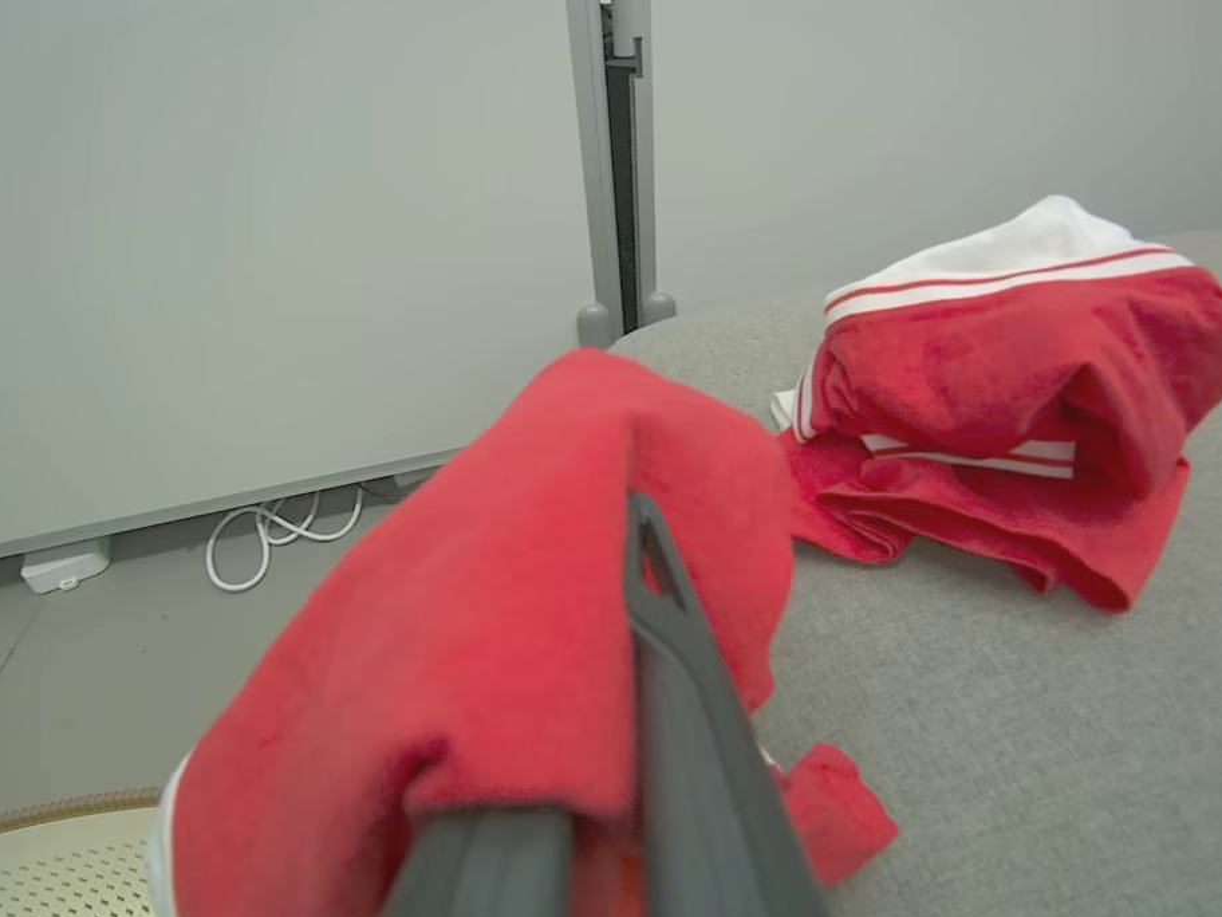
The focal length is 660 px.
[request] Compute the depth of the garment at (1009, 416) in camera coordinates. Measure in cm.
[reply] 21.6
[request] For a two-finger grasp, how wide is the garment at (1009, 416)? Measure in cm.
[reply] 16.1
